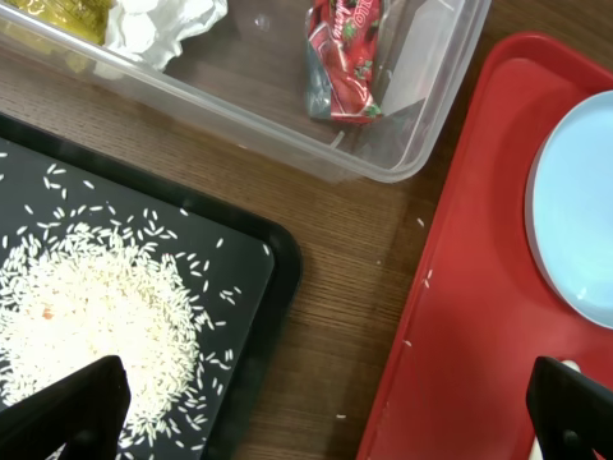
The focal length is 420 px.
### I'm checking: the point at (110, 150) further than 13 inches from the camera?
No.

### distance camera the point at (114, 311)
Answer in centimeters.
About 24.3 centimeters.

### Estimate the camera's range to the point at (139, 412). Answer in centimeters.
About 24.5 centimeters.

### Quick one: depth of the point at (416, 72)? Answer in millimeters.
About 220 millimeters.

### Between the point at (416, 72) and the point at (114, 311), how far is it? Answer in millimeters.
About 216 millimeters.

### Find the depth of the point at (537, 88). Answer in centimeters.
About 30.9 centimeters.

